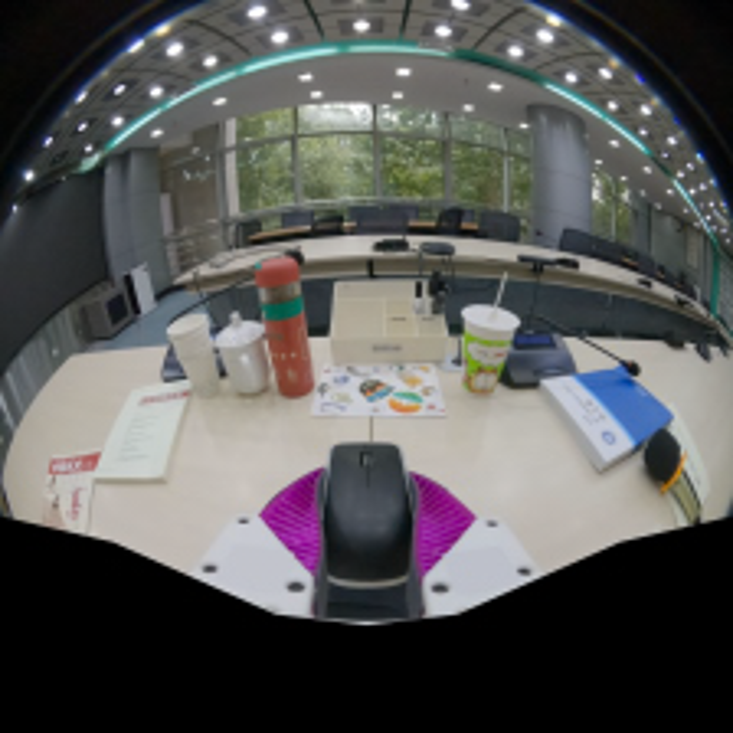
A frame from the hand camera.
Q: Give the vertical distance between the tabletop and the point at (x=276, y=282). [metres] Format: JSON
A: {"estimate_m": 0.197}
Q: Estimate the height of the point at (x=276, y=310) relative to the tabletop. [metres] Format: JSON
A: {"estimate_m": 0.155}
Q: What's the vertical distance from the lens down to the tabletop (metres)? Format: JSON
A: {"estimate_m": 0.298}
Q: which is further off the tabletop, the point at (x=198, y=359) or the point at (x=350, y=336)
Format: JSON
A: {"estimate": "point at (x=198, y=359)"}
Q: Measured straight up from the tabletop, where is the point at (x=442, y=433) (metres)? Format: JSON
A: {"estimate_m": 0.000}
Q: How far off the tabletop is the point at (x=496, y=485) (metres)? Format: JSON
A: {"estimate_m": 0.000}
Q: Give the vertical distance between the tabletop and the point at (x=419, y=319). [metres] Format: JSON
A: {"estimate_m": 0.070}
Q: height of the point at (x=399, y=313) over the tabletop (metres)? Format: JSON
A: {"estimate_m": 0.077}
